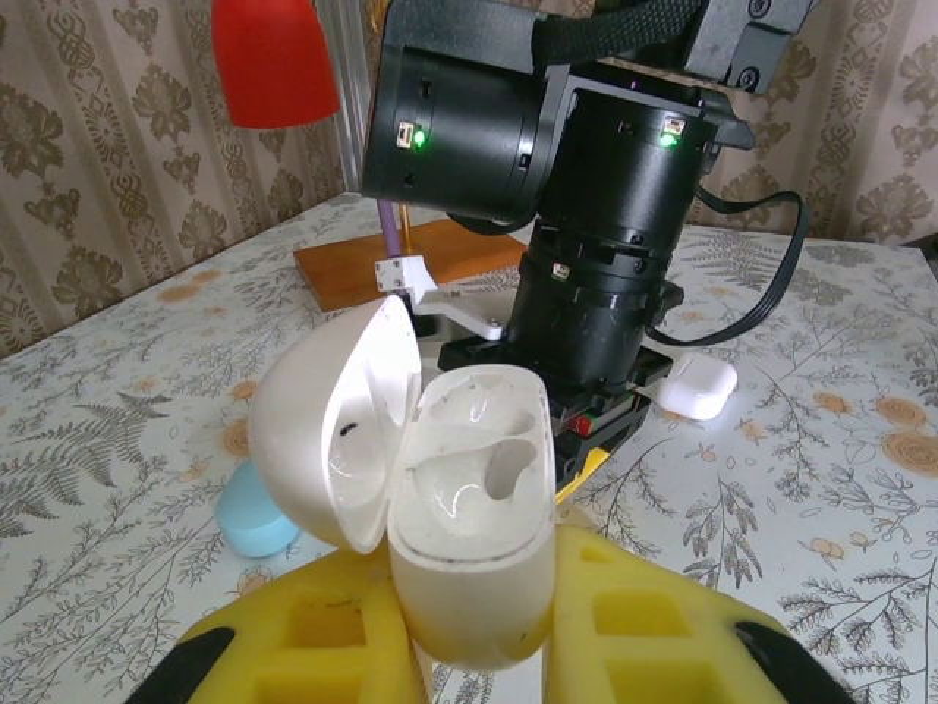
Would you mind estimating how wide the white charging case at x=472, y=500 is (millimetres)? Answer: 44
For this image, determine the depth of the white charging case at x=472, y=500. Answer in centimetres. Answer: 7.3
